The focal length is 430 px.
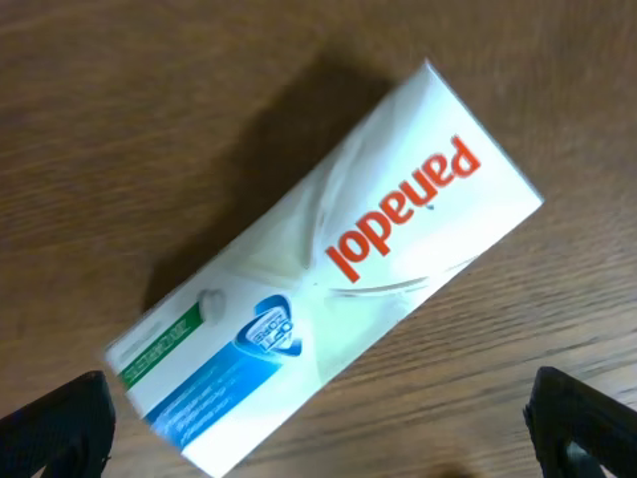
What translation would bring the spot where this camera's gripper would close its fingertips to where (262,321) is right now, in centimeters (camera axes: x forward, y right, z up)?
(2.2, -1.6, 1.2)

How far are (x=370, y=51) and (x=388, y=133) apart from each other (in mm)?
44

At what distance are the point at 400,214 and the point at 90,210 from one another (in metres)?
0.108

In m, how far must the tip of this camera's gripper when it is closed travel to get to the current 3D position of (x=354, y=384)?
0.060

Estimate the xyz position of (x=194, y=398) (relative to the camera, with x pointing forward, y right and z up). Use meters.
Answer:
(0.118, -0.034, -0.044)

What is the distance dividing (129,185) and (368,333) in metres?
0.096

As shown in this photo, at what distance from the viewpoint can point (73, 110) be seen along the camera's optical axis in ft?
0.492

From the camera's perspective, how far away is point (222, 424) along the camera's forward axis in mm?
118

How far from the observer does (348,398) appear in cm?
15.2

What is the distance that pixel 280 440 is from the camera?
0.154 metres

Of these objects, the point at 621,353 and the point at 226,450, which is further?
the point at 621,353

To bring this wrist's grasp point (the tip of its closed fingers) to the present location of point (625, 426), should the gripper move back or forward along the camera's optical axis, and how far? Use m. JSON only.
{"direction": "back", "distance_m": 0.029}

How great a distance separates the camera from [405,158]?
0.379 ft

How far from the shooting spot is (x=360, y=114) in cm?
14.5

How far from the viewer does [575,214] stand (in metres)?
0.144

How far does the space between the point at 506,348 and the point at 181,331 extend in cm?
10.8

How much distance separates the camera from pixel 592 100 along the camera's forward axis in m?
0.142

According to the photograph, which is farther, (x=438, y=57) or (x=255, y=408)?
(x=438, y=57)

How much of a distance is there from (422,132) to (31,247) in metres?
0.139

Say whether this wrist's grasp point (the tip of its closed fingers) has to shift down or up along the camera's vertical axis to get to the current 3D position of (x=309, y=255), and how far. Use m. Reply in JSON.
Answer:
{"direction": "up", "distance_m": 0.029}

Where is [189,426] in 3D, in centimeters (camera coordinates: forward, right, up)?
(11.8, -3.5, -5.1)

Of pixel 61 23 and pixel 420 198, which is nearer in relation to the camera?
pixel 420 198

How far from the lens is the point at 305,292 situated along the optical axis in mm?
117

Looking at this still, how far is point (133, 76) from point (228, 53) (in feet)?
0.111

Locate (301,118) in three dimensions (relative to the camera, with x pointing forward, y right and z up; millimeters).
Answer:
(146, -5, 41)
